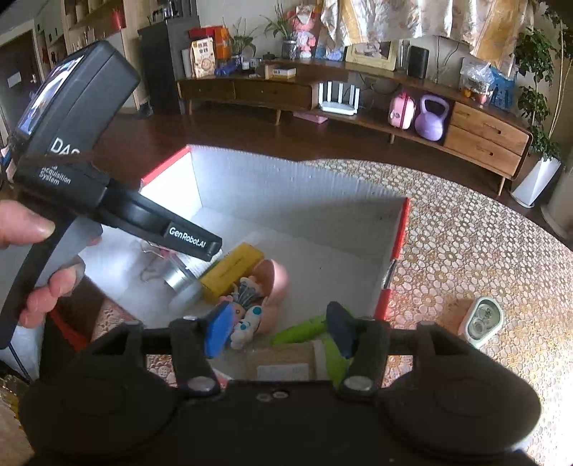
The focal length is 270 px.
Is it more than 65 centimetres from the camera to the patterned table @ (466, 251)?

No.

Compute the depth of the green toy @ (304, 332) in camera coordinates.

Maybe 23.7 centimetres.

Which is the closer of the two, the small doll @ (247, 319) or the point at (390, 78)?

The small doll @ (247, 319) is the nearer one.

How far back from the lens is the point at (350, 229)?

I'd say 29.5 centimetres.

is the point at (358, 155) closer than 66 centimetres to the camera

No.

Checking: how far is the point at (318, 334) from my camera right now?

Depth: 23.8 centimetres.

